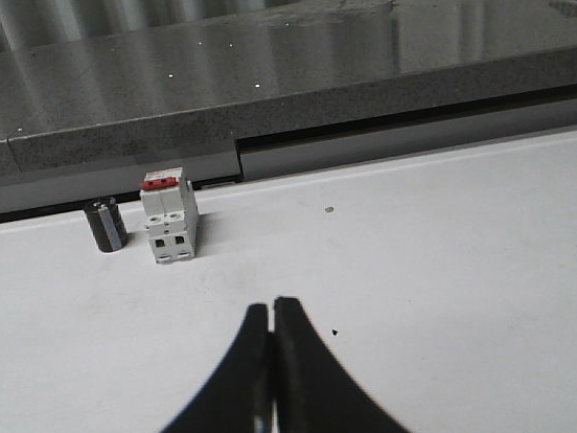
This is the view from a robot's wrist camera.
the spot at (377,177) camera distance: 552 mm
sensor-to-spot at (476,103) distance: 577 mm
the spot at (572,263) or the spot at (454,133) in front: the spot at (572,263)
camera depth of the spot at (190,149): 567 mm
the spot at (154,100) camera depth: 567 mm
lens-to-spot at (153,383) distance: 346 mm
